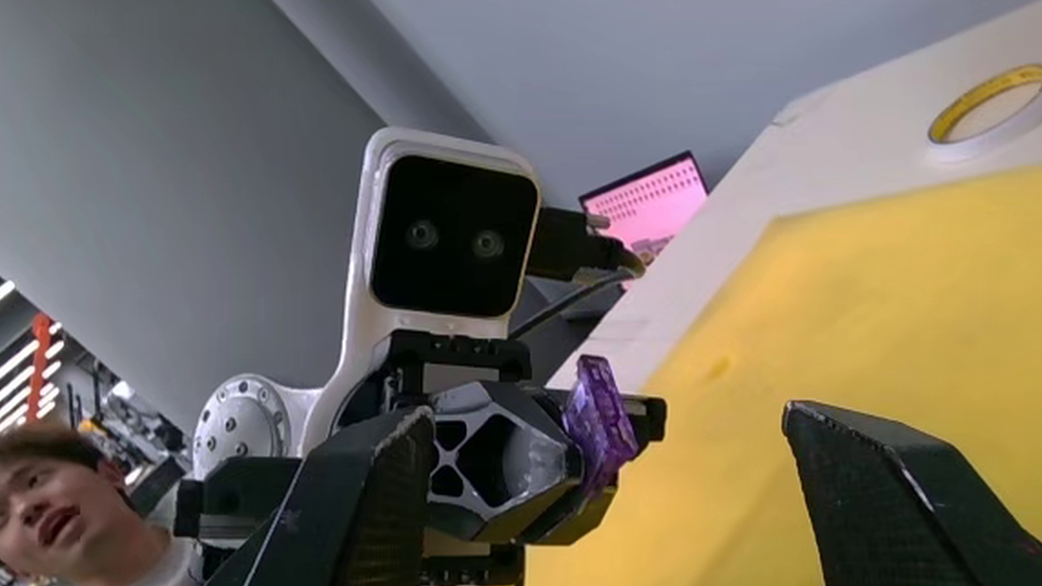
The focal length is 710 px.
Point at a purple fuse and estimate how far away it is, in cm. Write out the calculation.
Position in the image: (596, 423)
Opposite edges: (577, 365), (615, 477)
Apparent size = √((615 - 577)² + (477 - 365)²) = 118 px
Actual size ≈ 1.9 cm
Distance from the camera = focal length × actual size / apparent size = 710 × 1.9 / 118 = 11.4 cm
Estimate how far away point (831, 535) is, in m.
0.093
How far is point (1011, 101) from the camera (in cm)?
45.1
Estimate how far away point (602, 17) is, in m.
0.848
